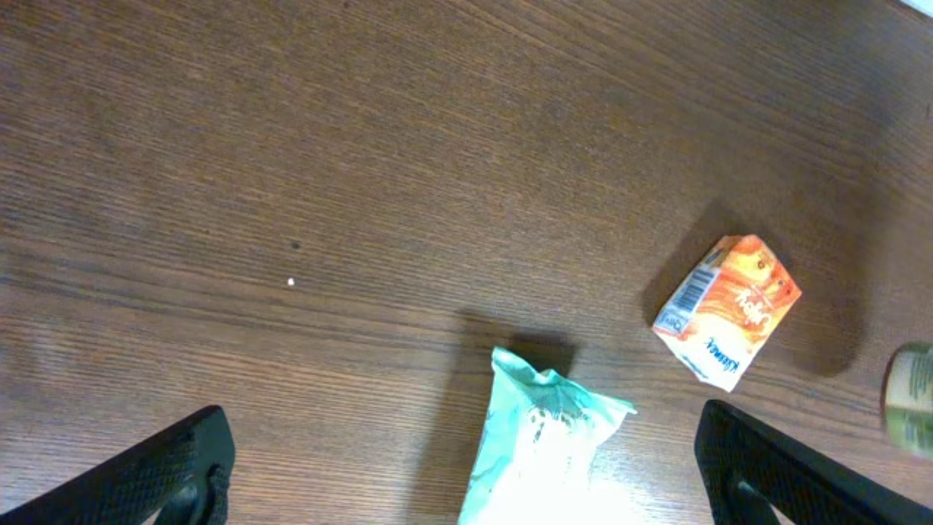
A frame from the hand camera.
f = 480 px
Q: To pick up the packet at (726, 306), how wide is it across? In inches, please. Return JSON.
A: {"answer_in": 2.2}
